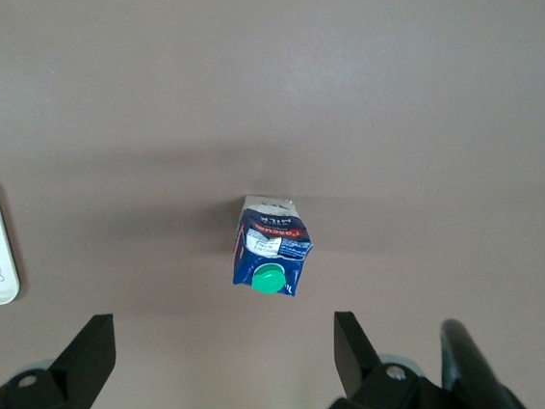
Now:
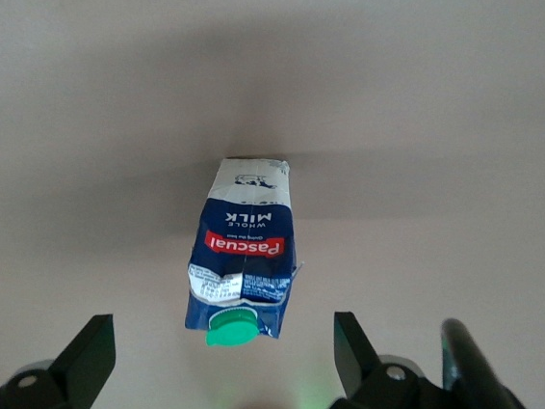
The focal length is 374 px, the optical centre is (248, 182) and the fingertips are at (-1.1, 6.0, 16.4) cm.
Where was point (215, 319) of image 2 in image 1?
[259, 270]
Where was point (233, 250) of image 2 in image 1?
[270, 232]
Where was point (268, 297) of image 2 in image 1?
[294, 255]
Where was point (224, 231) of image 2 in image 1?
[262, 223]
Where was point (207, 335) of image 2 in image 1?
[253, 281]
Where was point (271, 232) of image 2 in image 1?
[292, 227]
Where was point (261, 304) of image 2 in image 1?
[290, 259]
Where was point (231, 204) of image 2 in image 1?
[262, 213]
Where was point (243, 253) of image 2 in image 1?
[276, 234]
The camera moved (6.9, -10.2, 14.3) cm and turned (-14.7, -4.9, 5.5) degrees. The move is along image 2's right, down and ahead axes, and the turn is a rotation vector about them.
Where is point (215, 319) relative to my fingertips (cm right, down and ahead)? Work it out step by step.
Same point in image 1: (259, 270)
Lens distortion: small
Without the rotation = (259, 270) rotated by (14.7, 4.9, -5.5) degrees = (294, 170)
Parallax in y = 170 - 319 = -149 px
Pixels from centre = 170 - 182 = -12 px
Depth = (focal length * move down - pixels from centre * move ahead) / parallax = (374 * (-10.2) - (-12) * 14.3) / (-149) = (-3814.8 - (-171.6)) / (-149) = -3643.2 / (-149) = 24.5 cm
Right of the camera = (x - centre x) * depth / focal length = (215 - 248) * 24.5 / 374 = -2.2 cm
Down from the camera = (y - centre y) * depth / focal length = (319 - 182) * 24.5 / 374 = 9.0 cm
From the fingertips = (right, down, depth) - fingertips = (-2.2, 9.0, 24.5) - (-1.1, 6.0, 16.4) = (-1.1, 3.0, 8.1) cm
Between the fingers? no
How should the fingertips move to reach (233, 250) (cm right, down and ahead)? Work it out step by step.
Same point in image 1: (270, 232)
Lens distortion: small
Without the rotation = (270, 232) rotated by (14.7, 4.9, -5.5) degrees = (303, 132)
Parallax in y = 132 - 250 = -118 px
Pixels from centre = 132 - 182 = -50 px
Depth = (focal length * move down - pixels from centre * move ahead) / parallax = (374 * (-10.2) - (-50) * 14.3) / (-118) = (-3814.8 - (-715)) / (-118) = -3099.8 / (-118) = 26.3 cm
Right of the camera = (x - centre x) * depth / focal length = (233 - 248) * 26.3 / 374 = -1.1 cm
Down from the camera = (y - centre y) * depth / focal length = (250 - 182) * 26.3 / 374 = 4.8 cm
From the fingertips = (right, down, depth) - fingertips = (-1.1, 4.8, 26.3) - (-1.1, 6.0, 16.4) = (0.0, -1.2, 9.9) cm
Between the fingers? no
